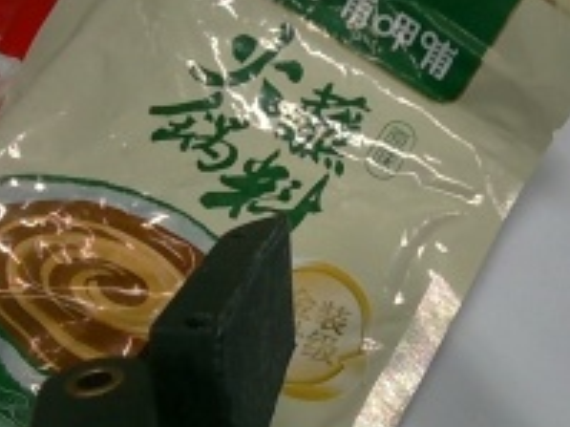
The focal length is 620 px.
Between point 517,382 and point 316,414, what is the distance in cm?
4.9

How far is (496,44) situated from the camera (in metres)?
0.16

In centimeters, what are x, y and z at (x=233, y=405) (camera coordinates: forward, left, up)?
(7.2, 0.5, -2.1)

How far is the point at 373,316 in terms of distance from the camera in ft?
0.47

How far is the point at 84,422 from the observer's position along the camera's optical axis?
0.06 meters

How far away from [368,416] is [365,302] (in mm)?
26

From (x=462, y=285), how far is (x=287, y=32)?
84mm

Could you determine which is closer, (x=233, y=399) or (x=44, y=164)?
(x=233, y=399)

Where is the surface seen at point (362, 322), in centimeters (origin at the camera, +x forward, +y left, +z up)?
(14.3, -1.8, -2.5)

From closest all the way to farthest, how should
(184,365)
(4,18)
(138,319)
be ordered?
1. (184,365)
2. (138,319)
3. (4,18)

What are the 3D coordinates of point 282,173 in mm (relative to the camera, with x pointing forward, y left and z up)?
(158, 0, 10)

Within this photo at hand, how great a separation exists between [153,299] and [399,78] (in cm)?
8.9

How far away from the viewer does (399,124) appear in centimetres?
16.9

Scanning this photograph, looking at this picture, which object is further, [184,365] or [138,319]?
[138,319]

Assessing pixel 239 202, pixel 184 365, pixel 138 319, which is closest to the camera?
pixel 184 365

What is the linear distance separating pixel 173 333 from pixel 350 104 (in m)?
0.11

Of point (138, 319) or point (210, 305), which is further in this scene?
point (138, 319)

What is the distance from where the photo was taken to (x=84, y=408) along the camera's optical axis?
0.07 m

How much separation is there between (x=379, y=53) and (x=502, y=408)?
99 millimetres

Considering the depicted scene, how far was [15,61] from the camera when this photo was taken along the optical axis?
170 millimetres

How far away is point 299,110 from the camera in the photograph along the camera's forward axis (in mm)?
168

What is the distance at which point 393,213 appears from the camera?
0.16 meters

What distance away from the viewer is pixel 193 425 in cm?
7.1
